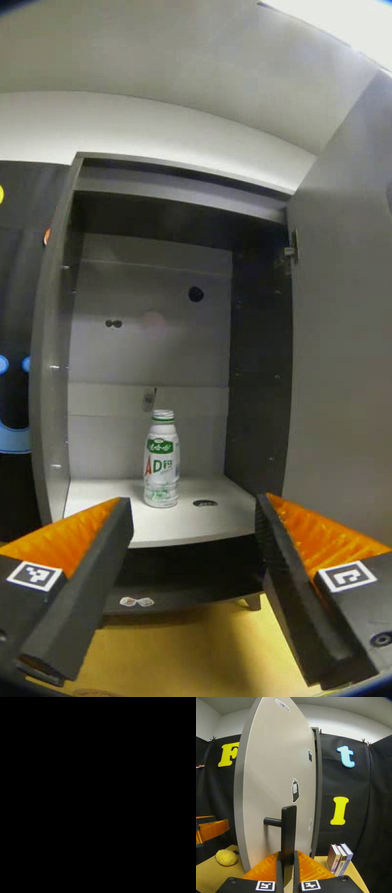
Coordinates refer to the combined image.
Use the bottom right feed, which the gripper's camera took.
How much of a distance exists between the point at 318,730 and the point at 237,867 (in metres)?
1.06

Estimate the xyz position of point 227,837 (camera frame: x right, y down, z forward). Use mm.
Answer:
(-676, 487, 908)

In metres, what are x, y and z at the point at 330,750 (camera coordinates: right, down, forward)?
(0.352, -0.491, 0.947)

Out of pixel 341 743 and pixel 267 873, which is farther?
pixel 341 743

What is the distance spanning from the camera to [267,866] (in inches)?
3.55

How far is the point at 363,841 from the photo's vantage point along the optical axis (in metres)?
0.87

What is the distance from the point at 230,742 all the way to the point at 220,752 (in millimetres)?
165

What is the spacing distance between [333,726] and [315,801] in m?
1.13

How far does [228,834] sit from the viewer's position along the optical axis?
2.968 ft

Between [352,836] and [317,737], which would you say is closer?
[317,737]

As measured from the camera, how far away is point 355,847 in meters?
0.93

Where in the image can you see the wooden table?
[210,875]

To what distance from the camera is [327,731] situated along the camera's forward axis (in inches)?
38.42

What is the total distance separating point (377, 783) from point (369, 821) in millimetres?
418

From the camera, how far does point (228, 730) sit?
0.96 metres

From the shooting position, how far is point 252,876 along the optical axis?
6.9 cm

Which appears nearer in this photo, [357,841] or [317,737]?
[317,737]

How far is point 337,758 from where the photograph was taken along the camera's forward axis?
3.093 ft
